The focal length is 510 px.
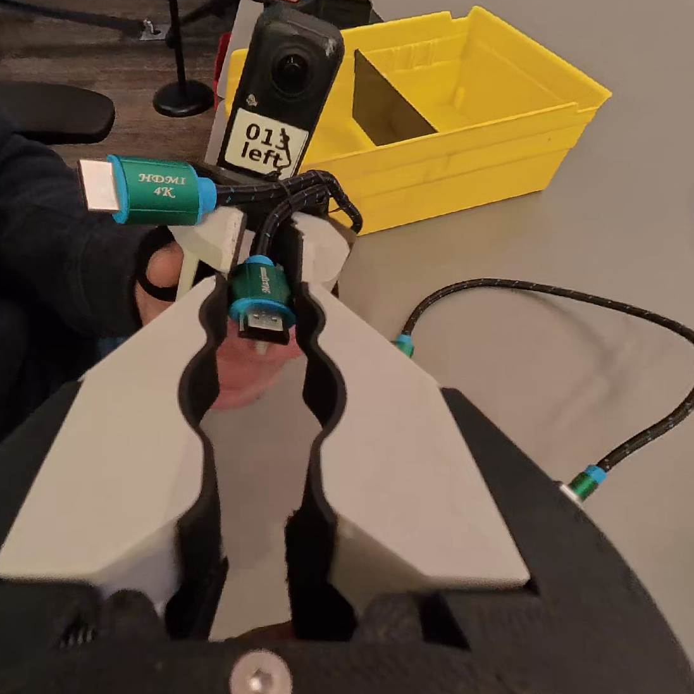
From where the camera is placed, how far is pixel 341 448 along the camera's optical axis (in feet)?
0.271

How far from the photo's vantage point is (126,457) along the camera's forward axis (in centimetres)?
7.4

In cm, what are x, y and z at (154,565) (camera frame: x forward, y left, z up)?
(6.5, 2.6, -2.9)

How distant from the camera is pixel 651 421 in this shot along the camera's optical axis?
0.403m

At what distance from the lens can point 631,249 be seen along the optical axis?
51.6cm

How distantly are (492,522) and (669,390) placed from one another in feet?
1.328

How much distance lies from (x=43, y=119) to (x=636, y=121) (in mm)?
659

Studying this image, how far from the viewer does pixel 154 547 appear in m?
0.064

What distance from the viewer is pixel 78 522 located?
0.064 metres

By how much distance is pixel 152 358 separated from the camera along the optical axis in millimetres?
95

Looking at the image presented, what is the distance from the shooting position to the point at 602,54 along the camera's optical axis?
767mm

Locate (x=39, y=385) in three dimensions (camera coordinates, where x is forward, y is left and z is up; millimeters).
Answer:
(336, 224, -28)

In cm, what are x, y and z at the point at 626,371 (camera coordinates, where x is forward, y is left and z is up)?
(42.8, -20.2, -1.8)

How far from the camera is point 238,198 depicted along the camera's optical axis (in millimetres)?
172
